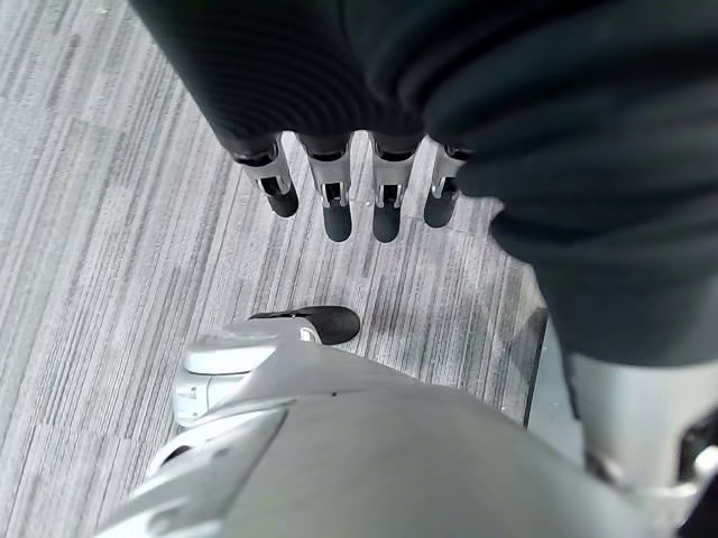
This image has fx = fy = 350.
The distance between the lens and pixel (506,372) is 57 centimetres.
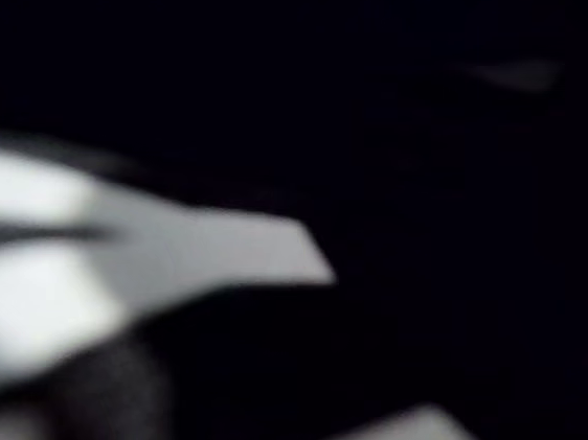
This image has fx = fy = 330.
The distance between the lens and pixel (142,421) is 9 centimetres.
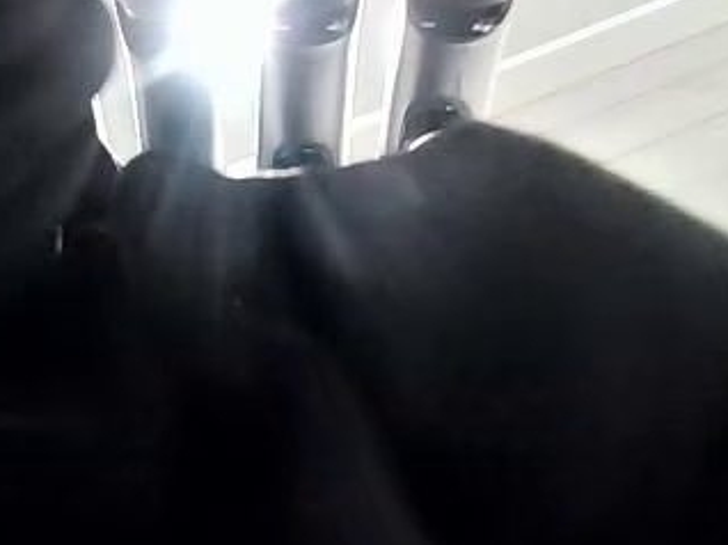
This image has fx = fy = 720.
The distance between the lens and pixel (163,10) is 8 centimetres.
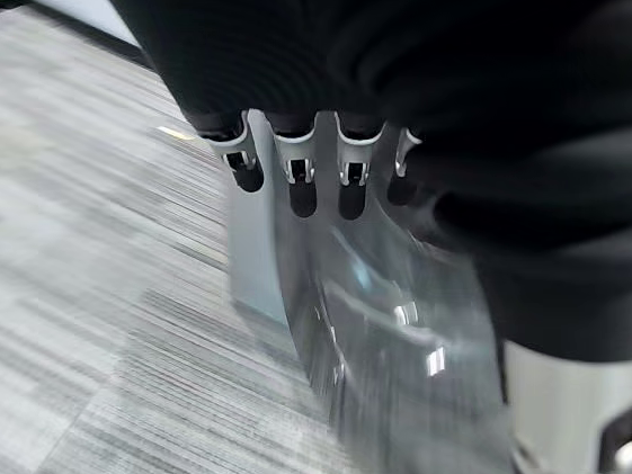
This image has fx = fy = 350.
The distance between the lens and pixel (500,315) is 8 centimetres.
